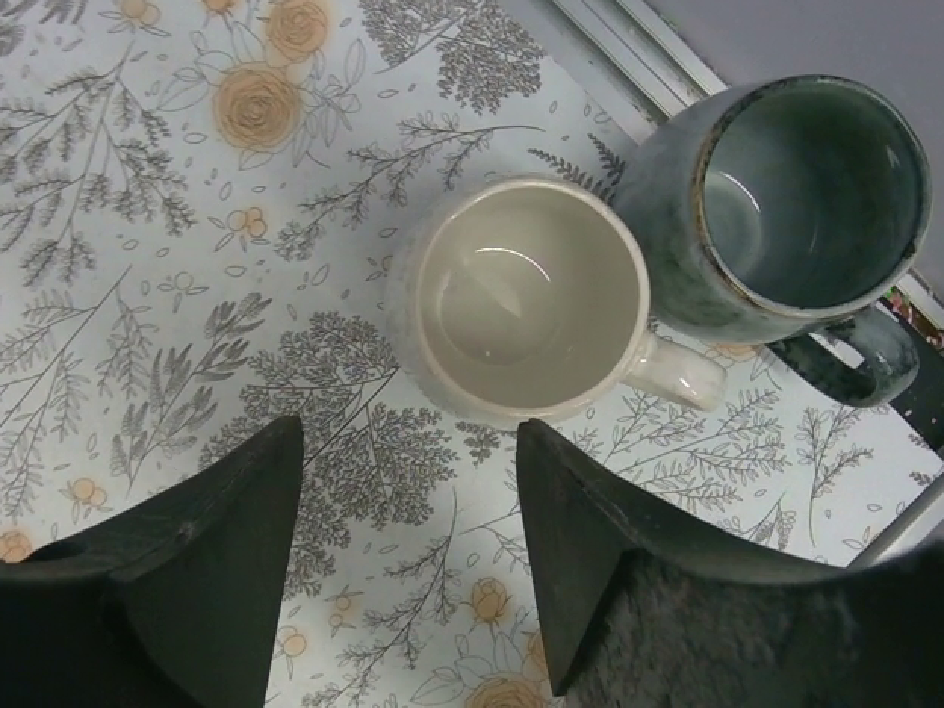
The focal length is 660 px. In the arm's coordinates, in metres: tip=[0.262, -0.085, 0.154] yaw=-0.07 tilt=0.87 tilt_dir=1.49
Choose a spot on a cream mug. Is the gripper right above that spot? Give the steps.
Cream mug: pixel (527, 304)
Where the gripper would land: (410, 389)
Error right in the picture ≈ 0.051 m
Error up in the picture ≈ 0.038 m
Picture right, in the arm's axes = (cos(yaw), sin(yaw)) = (cos(-0.07), sin(-0.07)) = (0.998, -0.070)
Picture up, in the arm's axes = (-sin(yaw), cos(yaw)) = (0.070, 0.998)
Move = error right × picture right + error up × picture up = 0.051 × (0.998, -0.070) + 0.038 × (0.070, 0.998) = (0.054, 0.034) m
Goal = tip + move = (0.262, -0.085) + (0.054, 0.034) = (0.316, -0.051) m
Distance to move = √(0.054² + 0.034²) = 0.064 m
Lined up (within 0.02 m)? 0.064 ≥ 0.02, so no
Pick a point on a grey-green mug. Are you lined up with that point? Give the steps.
Grey-green mug: pixel (794, 192)
Where the gripper would land: (410, 389)
Error right in the picture ≈ 0.160 m
Error up in the picture ≈ 0.082 m
Picture right, in the arm's axes = (cos(yaw), sin(yaw)) = (cos(-0.07), sin(-0.07)) = (0.998, -0.070)
Picture up, in the arm's axes = (-sin(yaw), cos(yaw)) = (0.070, 0.998)
Move = error right × picture right + error up × picture up = 0.160 × (0.998, -0.070) + 0.082 × (0.070, 0.998) = (0.165, 0.071) m
Goal = tip + move = (0.262, -0.085) + (0.165, 0.071) = (0.427, -0.014) m
Distance to move = √(0.165² + 0.071²) = 0.180 m
Lined up (within 0.02 m)? 0.180 ≥ 0.02, so no
